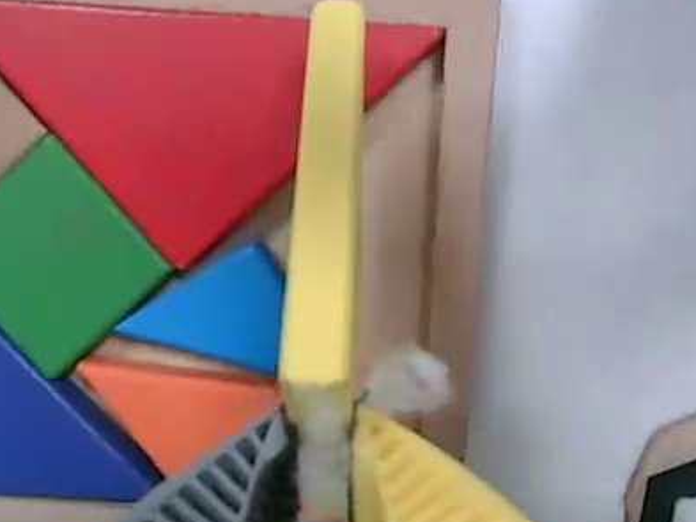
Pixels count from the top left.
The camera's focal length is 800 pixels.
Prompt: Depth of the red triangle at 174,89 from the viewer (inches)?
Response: Close to 6.1 in.

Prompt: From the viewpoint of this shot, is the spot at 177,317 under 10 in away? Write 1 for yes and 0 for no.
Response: 1

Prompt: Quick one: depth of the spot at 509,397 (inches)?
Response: The spot at 509,397 sits about 6.5 in away.

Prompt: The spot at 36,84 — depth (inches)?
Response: 6.1 in from the camera.

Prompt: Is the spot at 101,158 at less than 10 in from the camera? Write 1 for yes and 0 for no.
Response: 1

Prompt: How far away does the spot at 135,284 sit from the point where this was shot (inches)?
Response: The camera is 6.2 in from the spot at 135,284.

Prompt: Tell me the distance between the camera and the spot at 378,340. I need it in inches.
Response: About 6.4 in from the camera.

